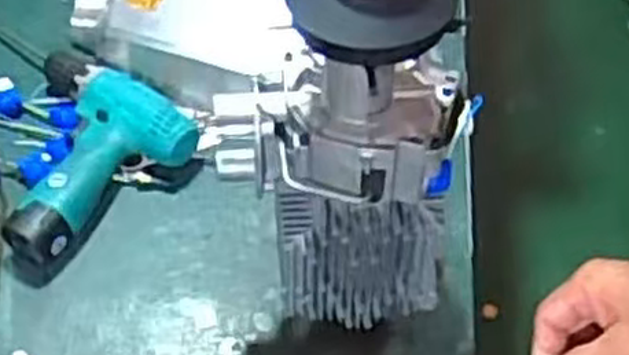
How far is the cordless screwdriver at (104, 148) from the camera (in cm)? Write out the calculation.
Edges: (127, 73), (39, 266)
Real size across the view ≈ 19.8 cm
Size in pixels = √((127 − 39)² + (266 − 73)²) = 212 px
Focal length ≈ 990 px
Distance from the camera = focal length × real size ÷ size in pixels = 990 × 19.8 ÷ 212 = 92.5 cm
